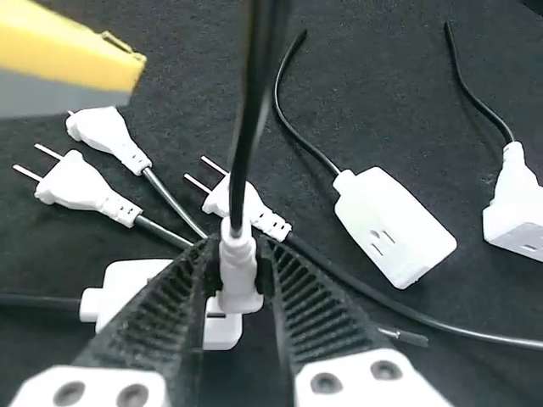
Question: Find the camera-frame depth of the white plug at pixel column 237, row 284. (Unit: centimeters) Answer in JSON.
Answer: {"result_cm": 12.1}

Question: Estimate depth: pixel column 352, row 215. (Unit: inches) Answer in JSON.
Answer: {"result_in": 6.8}

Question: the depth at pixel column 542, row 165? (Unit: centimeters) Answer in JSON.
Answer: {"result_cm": 22.8}

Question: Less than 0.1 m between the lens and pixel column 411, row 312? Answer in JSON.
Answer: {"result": false}

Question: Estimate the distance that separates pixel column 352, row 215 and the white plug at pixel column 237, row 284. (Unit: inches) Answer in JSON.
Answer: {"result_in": 2.9}

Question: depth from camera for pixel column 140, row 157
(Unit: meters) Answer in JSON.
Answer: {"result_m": 0.172}

